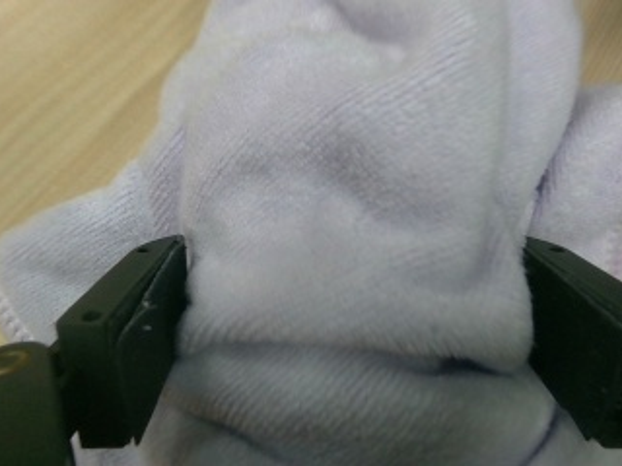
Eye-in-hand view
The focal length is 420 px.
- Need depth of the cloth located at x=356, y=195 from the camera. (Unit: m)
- Approx. 0.083 m.
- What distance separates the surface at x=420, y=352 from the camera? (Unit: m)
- Approx. 0.079 m.
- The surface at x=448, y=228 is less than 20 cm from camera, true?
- Yes.
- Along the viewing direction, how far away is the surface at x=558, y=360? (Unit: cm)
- Approx. 8.0 cm.
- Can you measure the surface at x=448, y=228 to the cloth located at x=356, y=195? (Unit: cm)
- Approx. 1.8 cm.
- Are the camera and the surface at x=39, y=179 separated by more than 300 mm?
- No.
